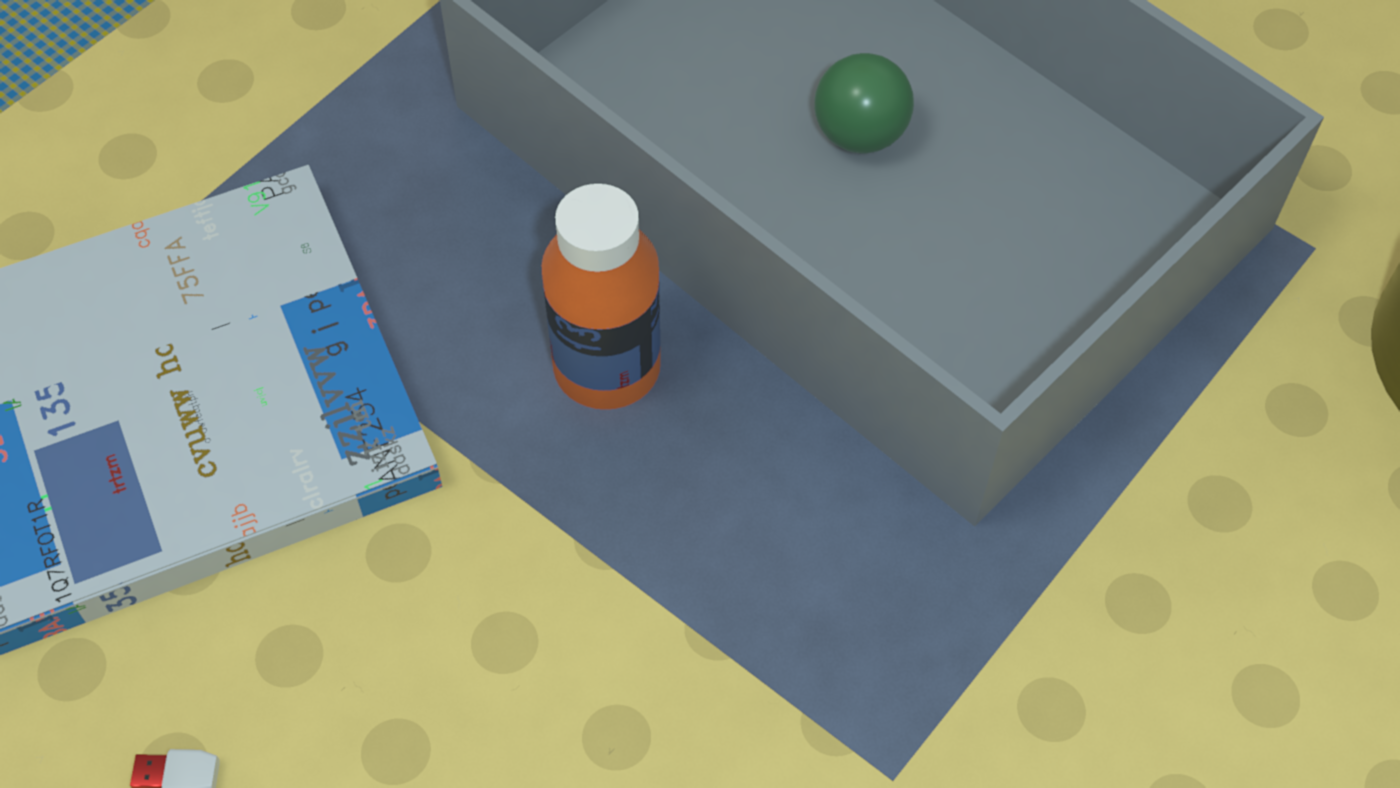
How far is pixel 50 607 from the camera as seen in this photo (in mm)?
691

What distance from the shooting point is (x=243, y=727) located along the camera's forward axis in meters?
0.686

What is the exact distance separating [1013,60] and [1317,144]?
0.139m

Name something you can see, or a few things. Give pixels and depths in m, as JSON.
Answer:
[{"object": "bottle", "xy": [602, 299], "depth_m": 0.692}]

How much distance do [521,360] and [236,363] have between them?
114 mm

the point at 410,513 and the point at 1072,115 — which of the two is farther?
the point at 1072,115

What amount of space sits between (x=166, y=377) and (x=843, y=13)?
34.6cm

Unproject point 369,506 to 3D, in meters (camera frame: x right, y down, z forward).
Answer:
(-0.128, 0.044, 0.726)

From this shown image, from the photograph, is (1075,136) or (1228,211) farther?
(1075,136)

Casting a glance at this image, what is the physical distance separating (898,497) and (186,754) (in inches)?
11.19

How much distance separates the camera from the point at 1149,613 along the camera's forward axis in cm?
71.2

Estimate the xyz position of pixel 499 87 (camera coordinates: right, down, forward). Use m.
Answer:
(-0.085, -0.129, 0.790)

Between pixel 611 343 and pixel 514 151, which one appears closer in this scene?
pixel 611 343

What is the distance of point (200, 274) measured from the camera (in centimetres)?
76.7

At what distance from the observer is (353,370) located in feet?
2.441

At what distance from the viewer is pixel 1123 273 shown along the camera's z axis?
31.05 inches

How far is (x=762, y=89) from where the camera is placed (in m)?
0.838

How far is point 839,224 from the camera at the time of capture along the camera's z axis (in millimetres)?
800
